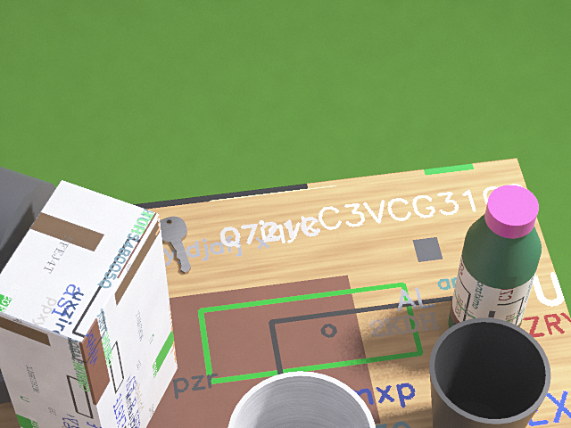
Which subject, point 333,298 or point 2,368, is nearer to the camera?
point 2,368

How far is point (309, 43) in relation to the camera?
7.027ft

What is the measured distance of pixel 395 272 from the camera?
0.904m

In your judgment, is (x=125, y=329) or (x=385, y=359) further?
(x=385, y=359)

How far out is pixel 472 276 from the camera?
2.643 feet

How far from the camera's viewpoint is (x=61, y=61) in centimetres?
211.3

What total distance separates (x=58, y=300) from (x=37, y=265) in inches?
1.03

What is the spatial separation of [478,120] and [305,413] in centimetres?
130.8

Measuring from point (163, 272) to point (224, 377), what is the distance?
122 millimetres

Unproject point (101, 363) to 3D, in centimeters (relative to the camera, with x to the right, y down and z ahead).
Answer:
(-10.0, 8.1, 70.7)

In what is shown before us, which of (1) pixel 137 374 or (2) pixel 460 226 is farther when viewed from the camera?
(2) pixel 460 226

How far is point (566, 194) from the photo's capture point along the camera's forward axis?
1.961 metres

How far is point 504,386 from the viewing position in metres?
0.816

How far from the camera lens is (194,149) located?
2.008m

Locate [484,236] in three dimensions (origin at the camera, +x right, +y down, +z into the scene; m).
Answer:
(0.120, 0.014, 0.784)

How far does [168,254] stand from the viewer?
91.1 centimetres

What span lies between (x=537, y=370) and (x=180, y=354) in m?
0.236
